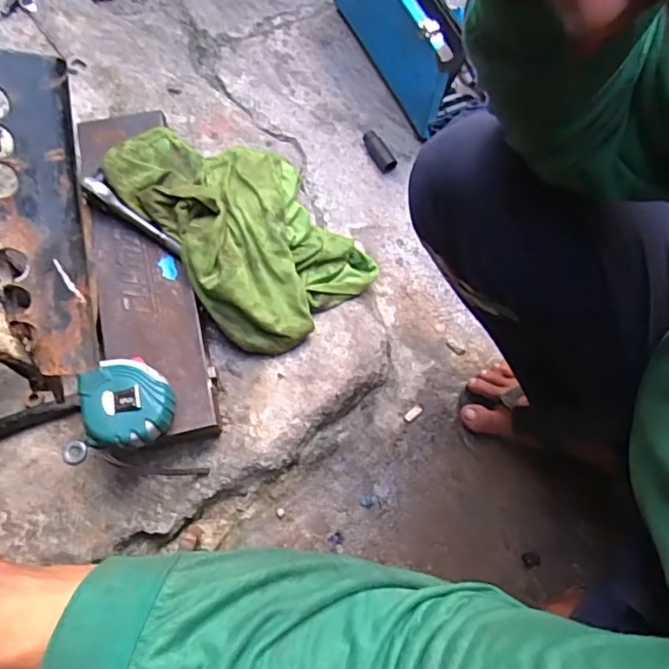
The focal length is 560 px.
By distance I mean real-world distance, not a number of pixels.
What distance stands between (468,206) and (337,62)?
24.61 inches

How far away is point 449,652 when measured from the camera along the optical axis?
27.5 centimetres

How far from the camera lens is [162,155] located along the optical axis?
0.699 m

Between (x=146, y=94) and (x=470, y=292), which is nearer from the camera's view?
(x=470, y=292)

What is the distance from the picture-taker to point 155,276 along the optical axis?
2.164 feet

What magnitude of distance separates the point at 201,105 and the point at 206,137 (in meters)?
0.059

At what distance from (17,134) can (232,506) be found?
0.516 meters

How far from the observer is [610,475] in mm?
688

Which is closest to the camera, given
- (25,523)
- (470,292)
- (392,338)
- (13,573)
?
(13,573)

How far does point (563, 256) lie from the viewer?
39.5 centimetres

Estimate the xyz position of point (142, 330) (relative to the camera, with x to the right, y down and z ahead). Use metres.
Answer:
(-0.217, -0.005, 0.634)

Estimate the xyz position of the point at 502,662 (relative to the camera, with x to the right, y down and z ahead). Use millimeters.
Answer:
(77, 150, 253)

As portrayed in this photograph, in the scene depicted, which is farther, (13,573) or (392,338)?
(392,338)

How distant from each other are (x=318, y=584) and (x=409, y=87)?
2.413 feet

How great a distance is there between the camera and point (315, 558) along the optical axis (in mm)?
322

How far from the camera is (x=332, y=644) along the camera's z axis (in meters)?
0.290

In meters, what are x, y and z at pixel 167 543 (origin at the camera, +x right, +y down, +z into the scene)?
(-0.192, 0.239, 0.638)

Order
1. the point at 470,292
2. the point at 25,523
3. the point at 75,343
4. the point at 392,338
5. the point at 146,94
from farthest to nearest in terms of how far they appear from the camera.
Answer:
the point at 146,94 > the point at 392,338 > the point at 25,523 > the point at 470,292 > the point at 75,343

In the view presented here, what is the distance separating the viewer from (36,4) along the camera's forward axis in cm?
88.7

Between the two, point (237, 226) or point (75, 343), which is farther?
point (237, 226)

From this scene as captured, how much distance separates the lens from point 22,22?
873 mm

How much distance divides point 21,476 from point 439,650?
20.80 inches

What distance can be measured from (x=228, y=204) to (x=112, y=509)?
374 mm
